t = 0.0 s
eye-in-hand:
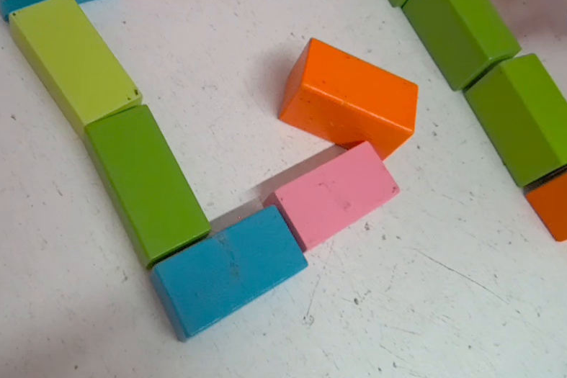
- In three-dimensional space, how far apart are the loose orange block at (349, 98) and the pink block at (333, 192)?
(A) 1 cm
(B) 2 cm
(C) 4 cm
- (C) 4 cm
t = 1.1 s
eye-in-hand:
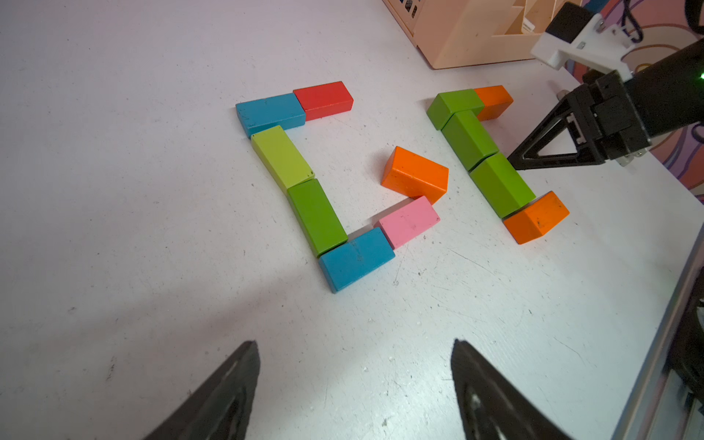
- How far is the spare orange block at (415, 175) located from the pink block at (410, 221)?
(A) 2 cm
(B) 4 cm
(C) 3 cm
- (B) 4 cm
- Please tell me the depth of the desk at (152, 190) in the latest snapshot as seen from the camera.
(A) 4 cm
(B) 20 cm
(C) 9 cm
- (B) 20 cm
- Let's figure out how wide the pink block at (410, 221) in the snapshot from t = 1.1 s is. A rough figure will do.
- 3 cm
